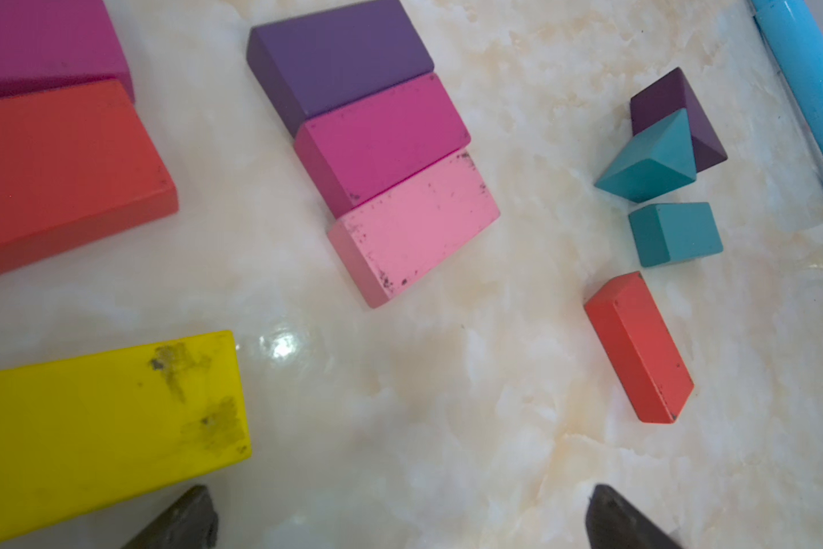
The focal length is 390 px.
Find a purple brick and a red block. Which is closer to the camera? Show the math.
Purple brick: pixel (325, 58), depth ≈ 12.2 cm
Red block: pixel (622, 310), depth ≈ 17.0 cm
Depths: 12.2 < 17.0
Closer to the camera: purple brick
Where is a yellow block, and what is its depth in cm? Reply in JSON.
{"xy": [9, 451], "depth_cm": 7.4}
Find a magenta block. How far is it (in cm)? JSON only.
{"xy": [363, 146], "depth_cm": 12.3}
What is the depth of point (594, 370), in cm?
17.6
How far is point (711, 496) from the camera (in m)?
0.200
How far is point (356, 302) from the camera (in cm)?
12.8
